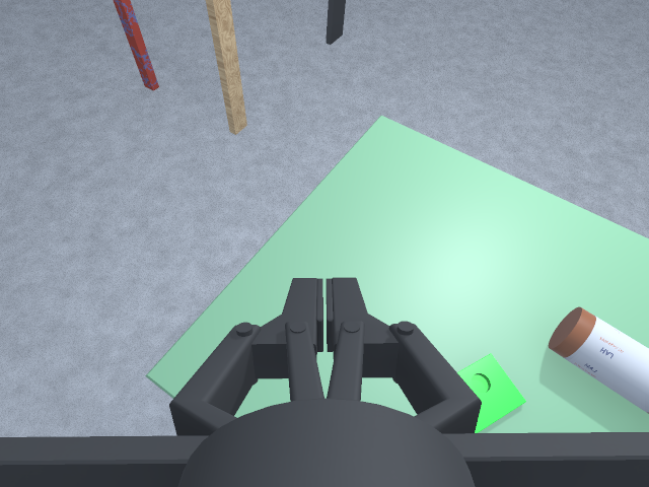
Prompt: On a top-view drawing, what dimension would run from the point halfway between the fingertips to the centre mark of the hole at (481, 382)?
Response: 183mm

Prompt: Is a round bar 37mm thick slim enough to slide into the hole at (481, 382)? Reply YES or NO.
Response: NO

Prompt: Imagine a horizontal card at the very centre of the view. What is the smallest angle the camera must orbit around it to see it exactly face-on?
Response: 33 deg

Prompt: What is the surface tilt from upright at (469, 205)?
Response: 90 deg

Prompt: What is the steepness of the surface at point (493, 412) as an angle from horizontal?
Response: 0 deg

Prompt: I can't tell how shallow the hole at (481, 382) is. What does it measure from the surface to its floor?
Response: 7mm

